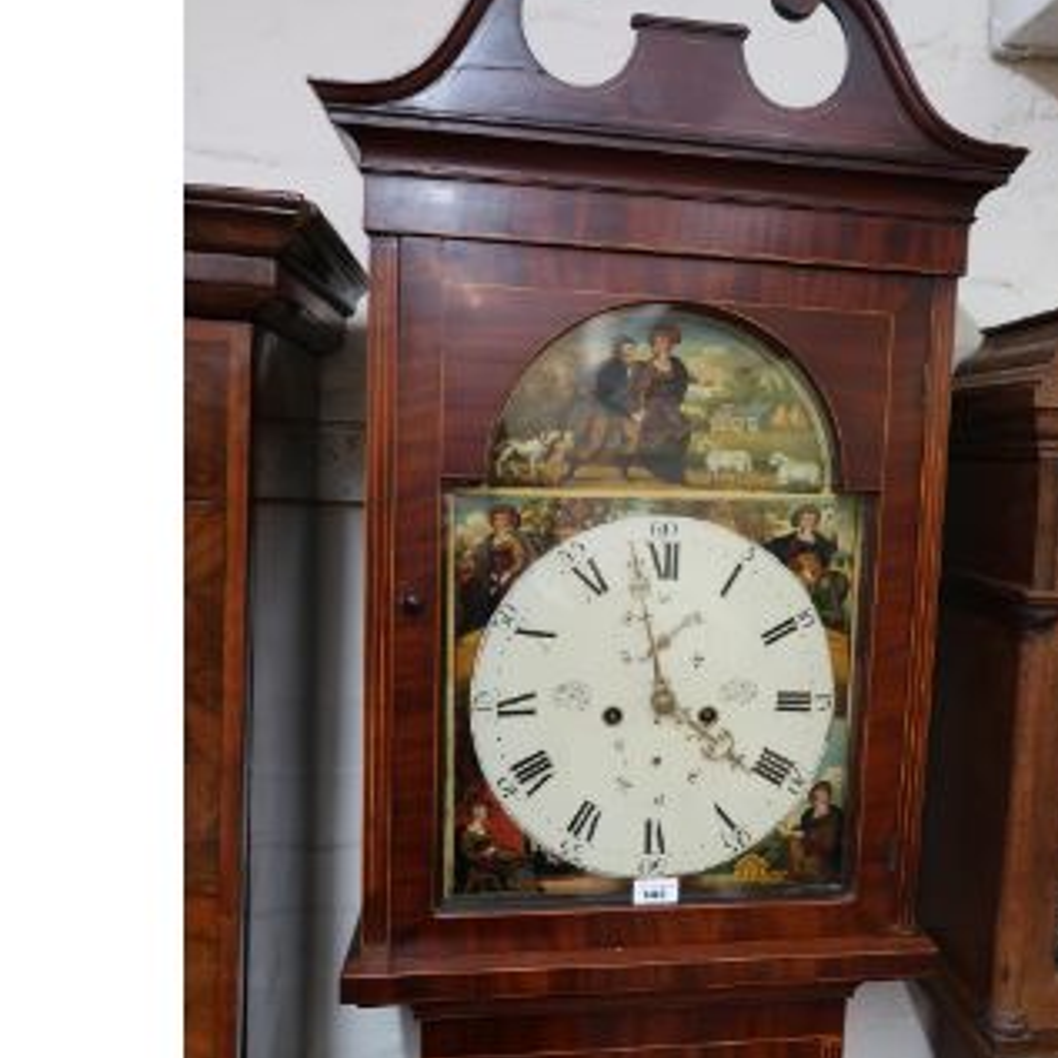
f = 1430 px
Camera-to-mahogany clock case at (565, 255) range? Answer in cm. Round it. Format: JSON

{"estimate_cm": 117}

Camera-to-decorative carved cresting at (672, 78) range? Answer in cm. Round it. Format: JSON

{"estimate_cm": 116}

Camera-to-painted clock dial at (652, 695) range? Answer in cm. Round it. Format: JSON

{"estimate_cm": 122}

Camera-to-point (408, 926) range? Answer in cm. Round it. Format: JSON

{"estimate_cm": 120}

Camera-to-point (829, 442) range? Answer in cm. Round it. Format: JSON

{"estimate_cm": 123}

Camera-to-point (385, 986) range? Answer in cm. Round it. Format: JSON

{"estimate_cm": 117}

